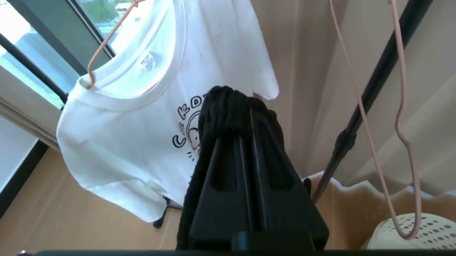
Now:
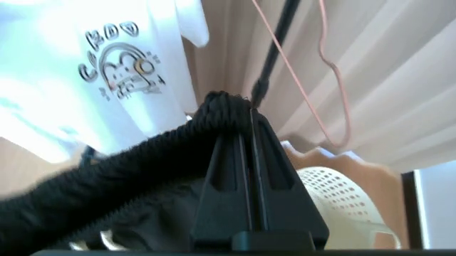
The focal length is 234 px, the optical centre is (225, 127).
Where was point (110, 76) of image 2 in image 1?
[193, 138]
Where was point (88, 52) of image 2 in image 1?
[179, 123]
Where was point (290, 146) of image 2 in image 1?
[371, 187]
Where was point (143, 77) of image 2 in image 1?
hidden
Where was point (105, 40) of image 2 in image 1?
[191, 109]
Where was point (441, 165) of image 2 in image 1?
out of view
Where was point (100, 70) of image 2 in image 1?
[187, 136]
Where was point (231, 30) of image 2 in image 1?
[299, 79]
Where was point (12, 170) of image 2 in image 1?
[105, 218]
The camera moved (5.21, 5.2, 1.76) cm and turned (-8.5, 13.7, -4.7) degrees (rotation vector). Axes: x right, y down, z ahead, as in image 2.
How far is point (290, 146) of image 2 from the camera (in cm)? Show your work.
Match in image 1: (371, 187)
Lens distortion: small
Corrected for the turn = (371, 187) rotated by (8.5, -13.7, 4.7) degrees = (296, 155)
Shift in y = 155 - 146 = 9 px, too small to triangulate
Depth ≈ 132.9 cm
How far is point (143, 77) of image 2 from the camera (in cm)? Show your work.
Match in image 1: hidden, so can't triangulate
Depth ≈ 61.9 cm
